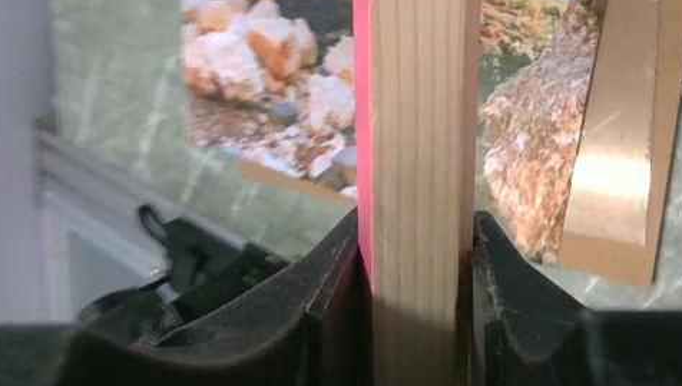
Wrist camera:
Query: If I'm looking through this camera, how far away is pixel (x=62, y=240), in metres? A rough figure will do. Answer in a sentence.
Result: Looking through the camera, pixel (x=62, y=240) is about 0.69 metres away.
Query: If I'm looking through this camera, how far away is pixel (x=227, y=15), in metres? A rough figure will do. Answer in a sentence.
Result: Looking through the camera, pixel (x=227, y=15) is about 0.44 metres away.
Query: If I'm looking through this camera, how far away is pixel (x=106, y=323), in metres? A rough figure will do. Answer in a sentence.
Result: Looking through the camera, pixel (x=106, y=323) is about 0.41 metres away.
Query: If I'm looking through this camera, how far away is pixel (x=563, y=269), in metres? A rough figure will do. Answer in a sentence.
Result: Looking through the camera, pixel (x=563, y=269) is about 0.34 metres away.
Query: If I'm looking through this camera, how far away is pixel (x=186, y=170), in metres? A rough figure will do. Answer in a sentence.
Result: Looking through the camera, pixel (x=186, y=170) is about 0.53 metres away.
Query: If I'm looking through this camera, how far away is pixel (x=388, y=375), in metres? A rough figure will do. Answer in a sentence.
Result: Looking through the camera, pixel (x=388, y=375) is about 0.11 metres away.
